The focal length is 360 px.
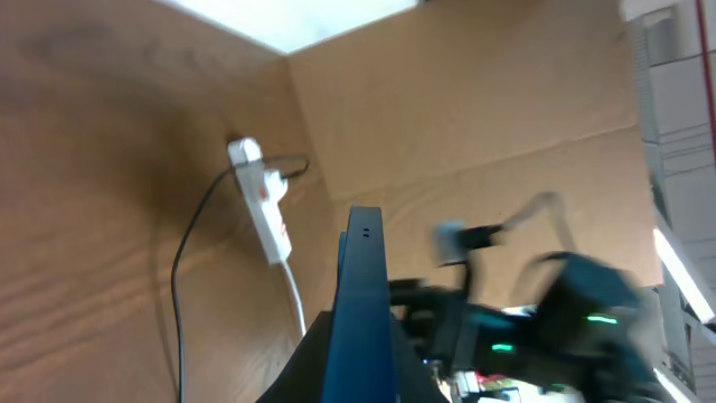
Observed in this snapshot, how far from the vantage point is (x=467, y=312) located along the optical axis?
0.290 m

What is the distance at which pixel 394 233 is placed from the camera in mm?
974

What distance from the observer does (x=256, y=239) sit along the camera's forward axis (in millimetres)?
587

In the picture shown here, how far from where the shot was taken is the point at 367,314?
0.081m

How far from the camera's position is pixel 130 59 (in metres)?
0.414

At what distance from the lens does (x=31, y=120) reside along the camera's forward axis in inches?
11.49

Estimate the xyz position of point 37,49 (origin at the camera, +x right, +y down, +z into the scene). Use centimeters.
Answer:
(-27.9, -13.2, 31.1)

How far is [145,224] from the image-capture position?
378 millimetres

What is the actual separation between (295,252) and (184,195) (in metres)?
0.309

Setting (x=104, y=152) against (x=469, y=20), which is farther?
(x=469, y=20)

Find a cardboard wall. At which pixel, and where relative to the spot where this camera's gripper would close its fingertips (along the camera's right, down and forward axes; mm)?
[503, 102], offset (342, -271, 767)

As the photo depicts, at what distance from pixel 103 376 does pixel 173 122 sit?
29.8 centimetres

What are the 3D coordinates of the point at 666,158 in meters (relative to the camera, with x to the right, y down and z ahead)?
(2.166, -0.309, 2.549)

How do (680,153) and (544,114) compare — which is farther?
(680,153)

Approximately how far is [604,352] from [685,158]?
121.54 inches

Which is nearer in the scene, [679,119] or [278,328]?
[278,328]

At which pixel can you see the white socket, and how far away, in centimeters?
(263, 202), 56.6 centimeters

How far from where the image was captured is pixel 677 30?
244.7cm

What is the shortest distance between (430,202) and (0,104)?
81.2cm
